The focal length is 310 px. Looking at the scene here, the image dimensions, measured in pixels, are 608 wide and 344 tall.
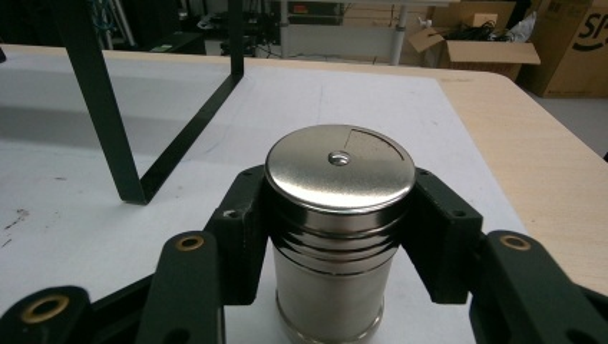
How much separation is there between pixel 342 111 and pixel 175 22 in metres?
2.484

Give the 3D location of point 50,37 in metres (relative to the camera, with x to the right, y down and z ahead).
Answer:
(-1.272, -0.670, 1.557)

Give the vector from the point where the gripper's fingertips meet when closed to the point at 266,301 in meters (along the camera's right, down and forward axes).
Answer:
(-0.024, 0.045, 0.010)

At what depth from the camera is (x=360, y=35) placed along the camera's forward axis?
62.58 inches

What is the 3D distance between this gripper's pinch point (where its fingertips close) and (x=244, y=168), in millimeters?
109

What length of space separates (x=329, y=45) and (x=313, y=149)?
1689 mm

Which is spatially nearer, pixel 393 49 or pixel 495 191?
pixel 495 191

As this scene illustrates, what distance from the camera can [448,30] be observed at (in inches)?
81.28

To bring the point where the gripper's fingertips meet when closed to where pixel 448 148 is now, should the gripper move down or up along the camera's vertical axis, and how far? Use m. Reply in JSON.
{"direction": "up", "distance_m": 0.024}

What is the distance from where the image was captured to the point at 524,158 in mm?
262

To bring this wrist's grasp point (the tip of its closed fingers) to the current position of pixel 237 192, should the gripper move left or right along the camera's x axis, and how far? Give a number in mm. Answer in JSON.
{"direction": "left", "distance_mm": 26}

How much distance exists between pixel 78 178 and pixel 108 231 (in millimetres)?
60

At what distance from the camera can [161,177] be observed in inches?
7.85

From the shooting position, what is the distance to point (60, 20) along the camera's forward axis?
0.120 m

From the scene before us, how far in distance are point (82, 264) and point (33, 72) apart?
1.035ft

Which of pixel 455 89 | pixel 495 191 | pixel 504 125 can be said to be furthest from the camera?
pixel 455 89

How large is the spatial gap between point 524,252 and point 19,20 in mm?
2009

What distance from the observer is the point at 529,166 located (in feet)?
0.826

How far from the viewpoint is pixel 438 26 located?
6.865ft

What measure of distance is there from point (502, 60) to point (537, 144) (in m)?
1.876

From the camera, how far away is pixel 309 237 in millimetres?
72

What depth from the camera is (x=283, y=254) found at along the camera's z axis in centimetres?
8.0

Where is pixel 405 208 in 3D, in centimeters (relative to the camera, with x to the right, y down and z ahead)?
(2.5, 0.9, 7.6)

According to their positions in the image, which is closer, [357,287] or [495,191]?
[357,287]

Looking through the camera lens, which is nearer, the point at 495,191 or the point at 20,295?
the point at 20,295

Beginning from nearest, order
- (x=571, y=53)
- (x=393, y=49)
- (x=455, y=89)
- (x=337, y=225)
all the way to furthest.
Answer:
(x=337, y=225), (x=455, y=89), (x=393, y=49), (x=571, y=53)

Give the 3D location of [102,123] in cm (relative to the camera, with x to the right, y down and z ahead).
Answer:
(-9.5, -2.2, 14.6)
